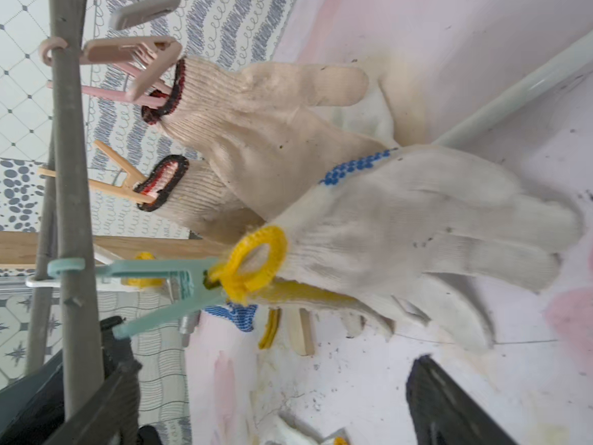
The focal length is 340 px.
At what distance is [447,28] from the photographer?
10.61 inches

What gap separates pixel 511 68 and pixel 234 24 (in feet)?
1.37

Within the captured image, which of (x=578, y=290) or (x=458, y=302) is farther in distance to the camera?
(x=458, y=302)

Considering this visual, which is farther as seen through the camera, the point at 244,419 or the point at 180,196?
the point at 244,419

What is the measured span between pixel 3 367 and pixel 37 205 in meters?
0.35

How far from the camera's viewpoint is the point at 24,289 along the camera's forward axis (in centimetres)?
82.4

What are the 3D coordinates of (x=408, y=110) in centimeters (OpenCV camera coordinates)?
(9.8, -9.3, 30.2)

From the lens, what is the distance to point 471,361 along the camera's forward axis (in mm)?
257

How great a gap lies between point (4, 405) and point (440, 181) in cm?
22.7

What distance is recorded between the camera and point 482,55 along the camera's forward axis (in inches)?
9.70

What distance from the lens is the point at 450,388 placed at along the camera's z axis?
0.09 meters

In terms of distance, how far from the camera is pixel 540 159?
219 millimetres

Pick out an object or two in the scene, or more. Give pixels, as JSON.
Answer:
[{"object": "grey hanger", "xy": [62, 149]}]

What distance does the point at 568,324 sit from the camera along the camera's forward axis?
0.687 feet

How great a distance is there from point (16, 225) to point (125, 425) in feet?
2.72

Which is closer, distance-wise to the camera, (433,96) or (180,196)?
(180,196)

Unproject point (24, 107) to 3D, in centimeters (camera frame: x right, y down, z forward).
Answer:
(-44.3, -17.4, 50.9)

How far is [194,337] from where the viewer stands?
830 millimetres
